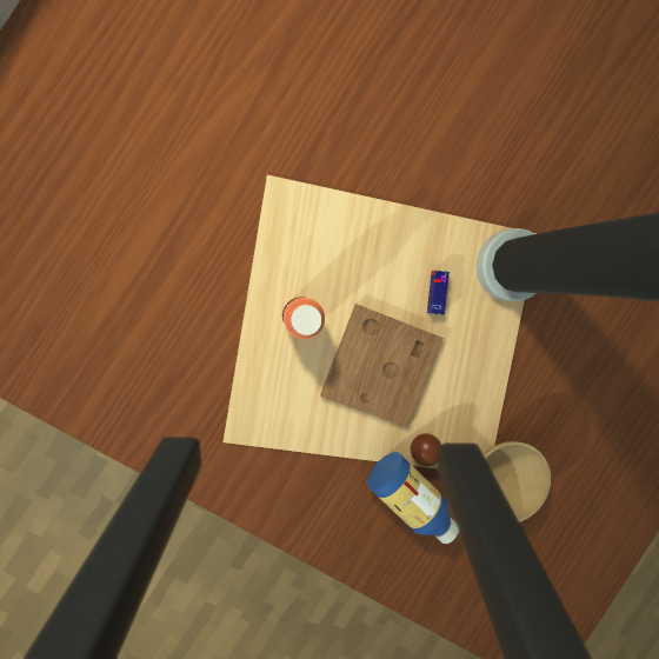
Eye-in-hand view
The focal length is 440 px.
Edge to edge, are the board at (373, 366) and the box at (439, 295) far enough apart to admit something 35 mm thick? No.
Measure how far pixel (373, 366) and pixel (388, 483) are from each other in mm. 137 mm.
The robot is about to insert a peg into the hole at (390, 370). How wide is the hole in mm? 21 mm.
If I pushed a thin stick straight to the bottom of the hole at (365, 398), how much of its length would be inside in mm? 3 mm.
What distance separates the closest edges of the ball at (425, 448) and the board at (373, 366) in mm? 15 mm.
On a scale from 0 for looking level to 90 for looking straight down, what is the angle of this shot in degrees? 81°.
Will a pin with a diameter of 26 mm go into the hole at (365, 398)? No.
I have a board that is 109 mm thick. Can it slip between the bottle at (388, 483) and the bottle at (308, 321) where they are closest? Yes.
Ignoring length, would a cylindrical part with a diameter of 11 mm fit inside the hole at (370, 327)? Yes.
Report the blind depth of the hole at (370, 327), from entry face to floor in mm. 5 mm.
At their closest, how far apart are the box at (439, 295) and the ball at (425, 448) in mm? 150 mm.
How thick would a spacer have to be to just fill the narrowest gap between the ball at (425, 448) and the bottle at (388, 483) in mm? 7 mm.
